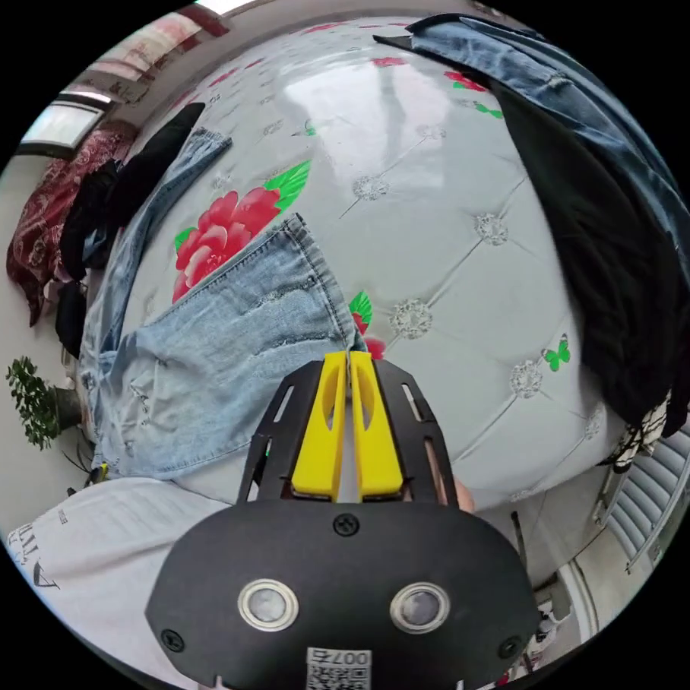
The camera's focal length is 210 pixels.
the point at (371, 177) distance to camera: 22.2 centimetres
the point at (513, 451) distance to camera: 17.9 centimetres
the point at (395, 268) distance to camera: 21.7 centimetres
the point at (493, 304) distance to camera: 19.2 centimetres
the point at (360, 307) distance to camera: 22.6 centimetres
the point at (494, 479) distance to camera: 18.4 centimetres
